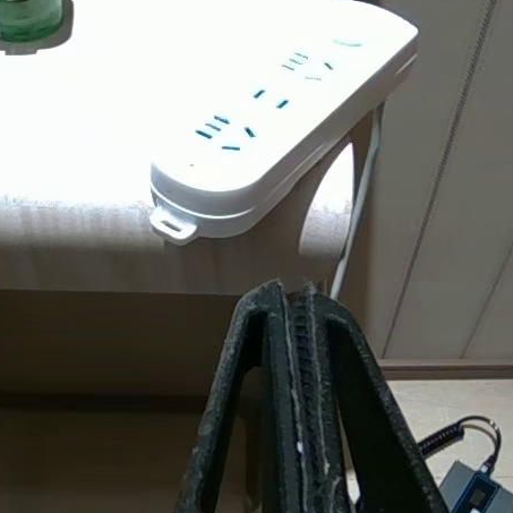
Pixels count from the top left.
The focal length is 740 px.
Can you estimate how wide the white adapter at (234, 159) actually is (cm)?
About 5.1 centimetres

Camera distance of the white adapter at (234, 159) (cm)?
About 29.5 centimetres

